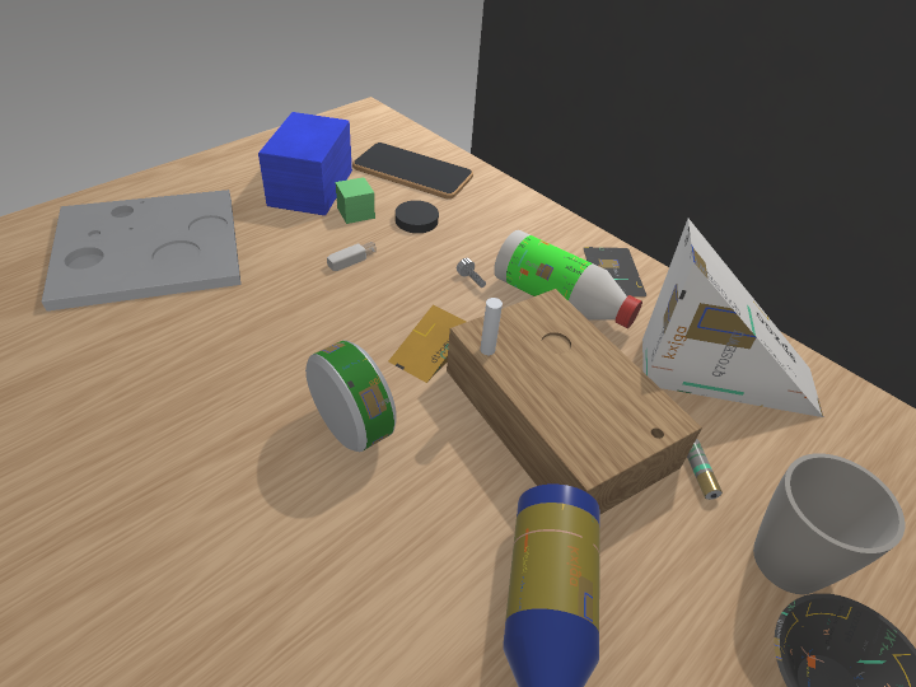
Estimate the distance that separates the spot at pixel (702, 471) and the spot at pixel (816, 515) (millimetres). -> 83 millimetres
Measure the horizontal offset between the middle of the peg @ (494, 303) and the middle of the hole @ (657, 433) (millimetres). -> 150 millimetres
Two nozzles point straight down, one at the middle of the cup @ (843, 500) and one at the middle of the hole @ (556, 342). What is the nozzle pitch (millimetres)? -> 234 millimetres
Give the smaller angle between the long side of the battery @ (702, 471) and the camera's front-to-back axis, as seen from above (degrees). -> 10 deg
